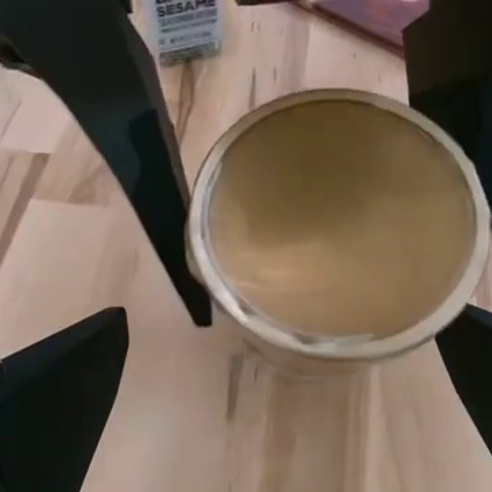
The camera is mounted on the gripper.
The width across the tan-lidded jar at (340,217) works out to 6 centimetres.
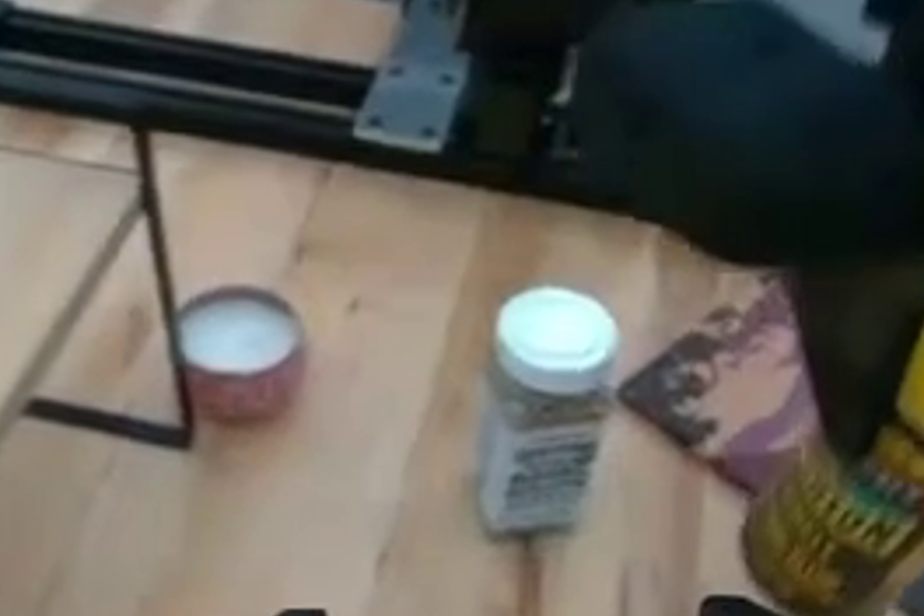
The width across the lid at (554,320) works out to 4 centimetres.
